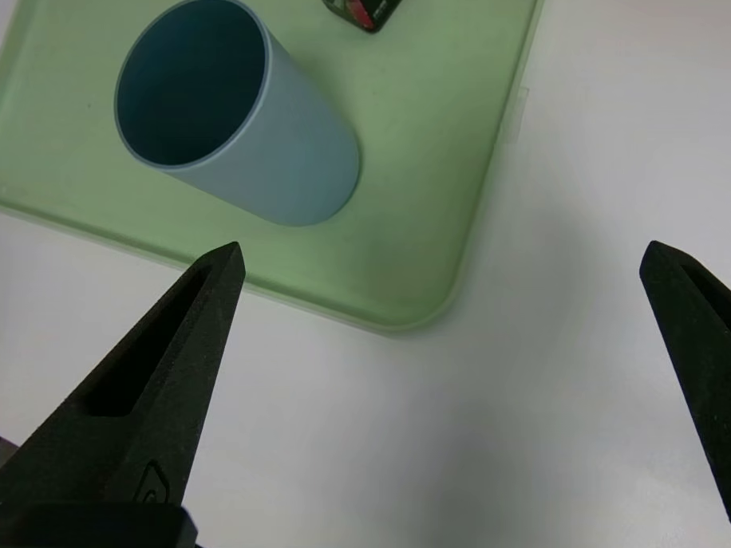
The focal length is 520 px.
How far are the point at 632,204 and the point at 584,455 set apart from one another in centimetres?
11.7

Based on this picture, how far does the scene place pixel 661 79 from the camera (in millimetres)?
240

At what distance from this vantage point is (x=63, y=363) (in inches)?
13.52

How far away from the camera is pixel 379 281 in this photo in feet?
0.891

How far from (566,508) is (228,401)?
0.183m

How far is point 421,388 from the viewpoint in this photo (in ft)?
0.840

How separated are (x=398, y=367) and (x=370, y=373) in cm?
1.5

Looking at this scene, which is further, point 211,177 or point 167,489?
point 211,177

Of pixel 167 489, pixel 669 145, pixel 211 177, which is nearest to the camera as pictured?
pixel 167 489

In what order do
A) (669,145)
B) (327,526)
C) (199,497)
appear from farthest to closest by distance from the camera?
(199,497)
(327,526)
(669,145)

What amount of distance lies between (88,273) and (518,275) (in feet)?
0.901

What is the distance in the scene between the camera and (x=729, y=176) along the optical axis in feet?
0.728

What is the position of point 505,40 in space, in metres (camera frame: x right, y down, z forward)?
(0.074, -0.123, 0.269)

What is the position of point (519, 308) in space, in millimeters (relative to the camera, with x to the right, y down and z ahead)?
(75, 17, 245)

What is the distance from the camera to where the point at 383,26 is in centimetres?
29.7

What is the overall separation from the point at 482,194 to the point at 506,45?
0.270 ft

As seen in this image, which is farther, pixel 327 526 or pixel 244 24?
pixel 327 526

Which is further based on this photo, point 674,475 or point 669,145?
point 669,145

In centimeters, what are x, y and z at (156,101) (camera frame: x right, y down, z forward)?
(-8.9, -7.4, 22.8)

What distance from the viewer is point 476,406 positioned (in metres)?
0.245

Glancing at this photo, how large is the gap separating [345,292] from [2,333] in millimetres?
257

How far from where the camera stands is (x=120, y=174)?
0.351 m

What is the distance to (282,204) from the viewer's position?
0.247 metres
